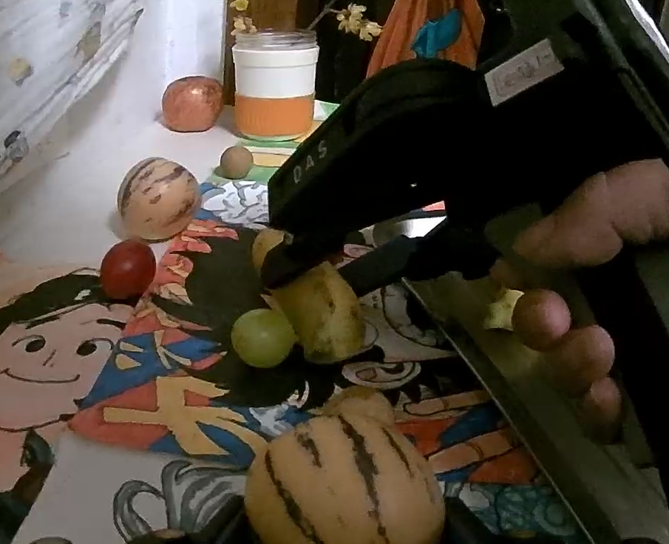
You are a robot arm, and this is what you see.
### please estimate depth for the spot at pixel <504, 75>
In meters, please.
That's 0.139 meters.

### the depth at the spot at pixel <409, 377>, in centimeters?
It's 23.9 centimeters away.

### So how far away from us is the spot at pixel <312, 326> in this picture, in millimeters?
Somewhere near 226 millimeters.

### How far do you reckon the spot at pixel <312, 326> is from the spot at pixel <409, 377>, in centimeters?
Just about 5.1 centimeters.

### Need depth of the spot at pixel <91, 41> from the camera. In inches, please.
Estimated at 13.7 inches.

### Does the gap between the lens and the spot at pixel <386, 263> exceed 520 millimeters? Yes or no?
no

